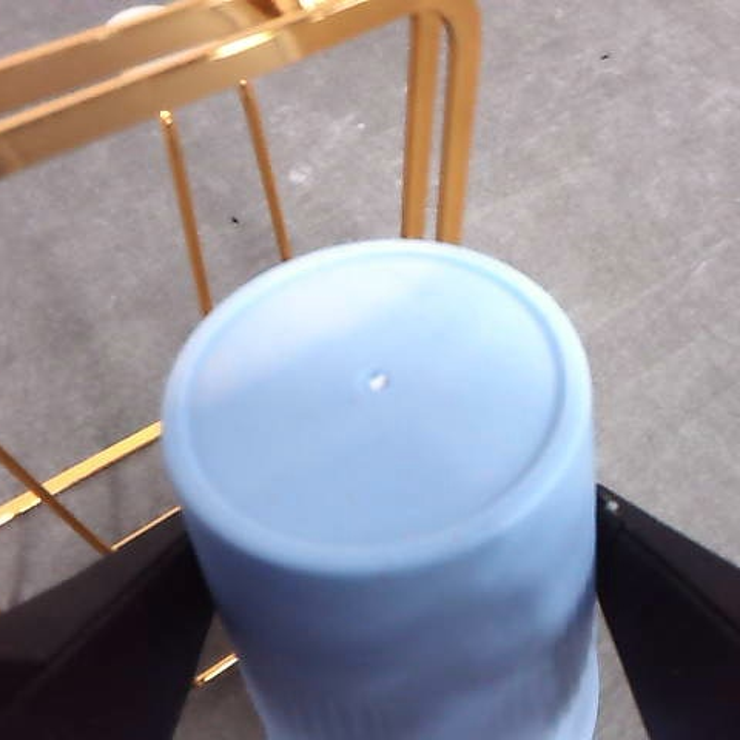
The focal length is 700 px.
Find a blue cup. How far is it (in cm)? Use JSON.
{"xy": [380, 423], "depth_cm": 8.4}
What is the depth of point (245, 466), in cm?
8.2
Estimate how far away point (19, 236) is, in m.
0.31
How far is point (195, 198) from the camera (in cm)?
32.5
